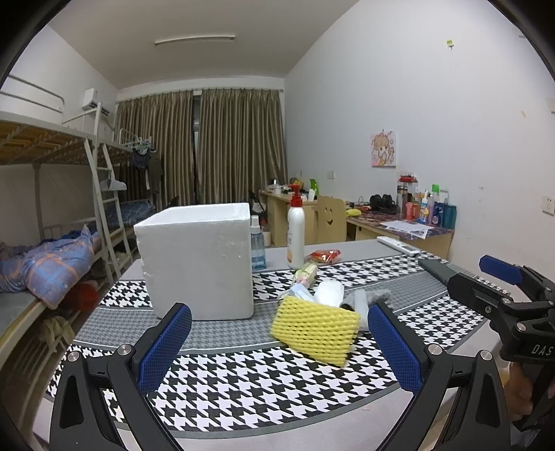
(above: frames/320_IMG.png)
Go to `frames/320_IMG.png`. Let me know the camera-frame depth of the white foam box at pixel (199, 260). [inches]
11.1 inches.
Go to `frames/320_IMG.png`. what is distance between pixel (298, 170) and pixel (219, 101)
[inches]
80.0 inches.
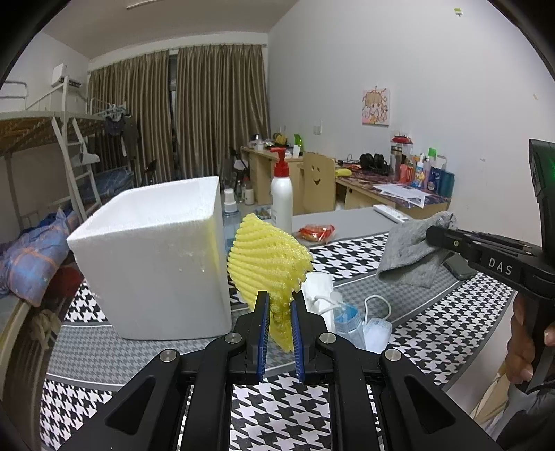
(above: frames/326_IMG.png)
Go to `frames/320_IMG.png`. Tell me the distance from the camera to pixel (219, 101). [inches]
128.0 inches.
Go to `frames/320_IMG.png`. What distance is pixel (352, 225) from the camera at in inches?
50.7 inches.
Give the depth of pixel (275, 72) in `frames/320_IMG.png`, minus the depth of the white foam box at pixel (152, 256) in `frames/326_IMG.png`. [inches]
120.1 inches.
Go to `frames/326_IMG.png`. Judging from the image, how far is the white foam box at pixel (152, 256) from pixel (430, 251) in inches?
10.5 inches.
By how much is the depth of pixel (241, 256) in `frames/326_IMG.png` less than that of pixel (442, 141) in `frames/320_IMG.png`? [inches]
32.6 inches.
